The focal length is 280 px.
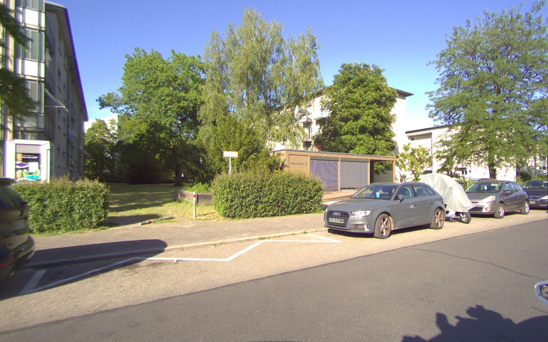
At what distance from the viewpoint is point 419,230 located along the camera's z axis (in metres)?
7.88

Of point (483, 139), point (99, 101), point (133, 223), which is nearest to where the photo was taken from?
point (133, 223)

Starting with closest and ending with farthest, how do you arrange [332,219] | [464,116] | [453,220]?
1. [332,219]
2. [453,220]
3. [464,116]

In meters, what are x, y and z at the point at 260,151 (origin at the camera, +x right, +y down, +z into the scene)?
(-0.98, -1.28, 17.18)

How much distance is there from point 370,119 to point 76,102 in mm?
36655

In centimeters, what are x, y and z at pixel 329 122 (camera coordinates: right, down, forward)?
(540, -492, 2855)

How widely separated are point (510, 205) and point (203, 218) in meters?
12.5

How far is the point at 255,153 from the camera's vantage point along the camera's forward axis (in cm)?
1762

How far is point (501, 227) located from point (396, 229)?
328 cm

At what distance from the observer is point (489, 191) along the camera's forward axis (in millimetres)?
11440

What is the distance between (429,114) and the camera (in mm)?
30170

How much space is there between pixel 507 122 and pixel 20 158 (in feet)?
110

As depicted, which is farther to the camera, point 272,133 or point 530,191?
point 272,133

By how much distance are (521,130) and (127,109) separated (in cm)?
4547

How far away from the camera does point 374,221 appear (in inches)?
280

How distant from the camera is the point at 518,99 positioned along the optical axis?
27.6 meters

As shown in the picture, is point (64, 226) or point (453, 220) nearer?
point (64, 226)

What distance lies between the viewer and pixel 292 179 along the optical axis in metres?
11.5

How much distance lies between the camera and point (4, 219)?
144 inches

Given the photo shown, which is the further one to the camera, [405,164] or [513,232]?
[405,164]

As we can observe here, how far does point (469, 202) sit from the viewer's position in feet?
31.9

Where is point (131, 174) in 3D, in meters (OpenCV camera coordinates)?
(-24.45, 0.26, 47.56)

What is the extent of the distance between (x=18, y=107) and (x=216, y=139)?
8.91 metres
